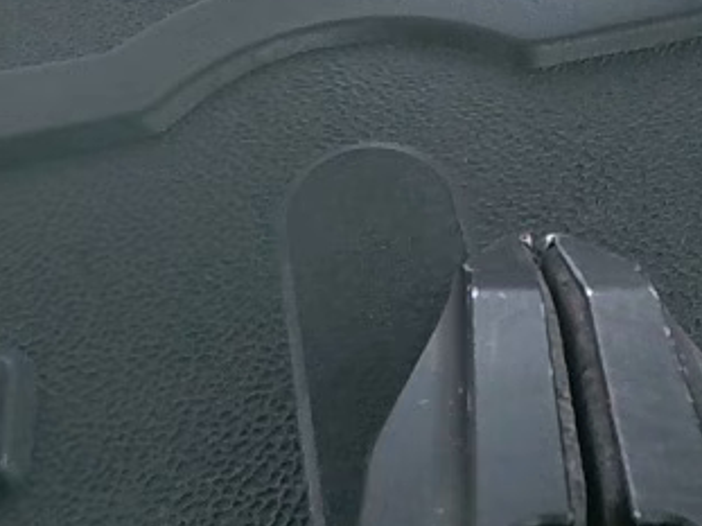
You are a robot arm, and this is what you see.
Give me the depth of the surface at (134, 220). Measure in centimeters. Somewhere near 11.6 centimeters.
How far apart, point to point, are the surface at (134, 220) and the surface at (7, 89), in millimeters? About 31 millimeters apart.
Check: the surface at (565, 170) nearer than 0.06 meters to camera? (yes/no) no
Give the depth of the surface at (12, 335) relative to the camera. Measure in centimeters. Its depth is about 10.9 centimeters.
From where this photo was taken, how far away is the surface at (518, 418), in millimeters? About 62 millimeters.
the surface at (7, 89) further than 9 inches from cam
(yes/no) no
